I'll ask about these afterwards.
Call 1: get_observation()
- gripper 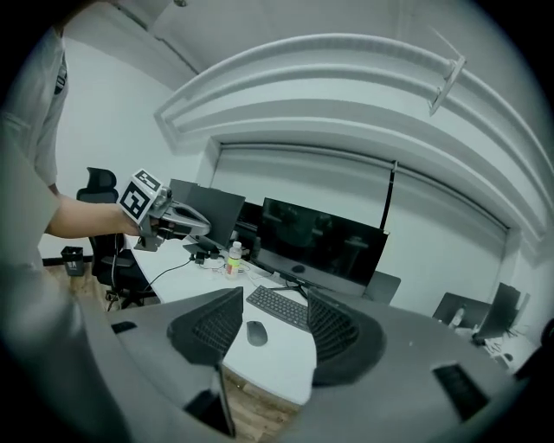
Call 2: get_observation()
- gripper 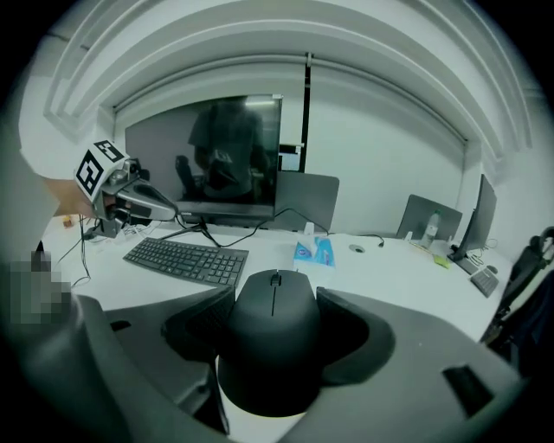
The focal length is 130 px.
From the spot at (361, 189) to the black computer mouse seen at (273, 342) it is 90.1 cm.
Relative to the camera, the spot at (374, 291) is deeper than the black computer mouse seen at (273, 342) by 20.8 cm.
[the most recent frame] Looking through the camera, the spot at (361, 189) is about 72.8 cm away.
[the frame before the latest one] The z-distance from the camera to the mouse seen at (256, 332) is 33.9 cm.
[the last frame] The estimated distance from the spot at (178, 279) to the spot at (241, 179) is 31.3 cm.
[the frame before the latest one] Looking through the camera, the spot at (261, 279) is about 73.9 cm away.
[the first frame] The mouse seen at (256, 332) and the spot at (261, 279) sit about 40.2 cm from each other.
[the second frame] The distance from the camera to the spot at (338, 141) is 64.1 cm.
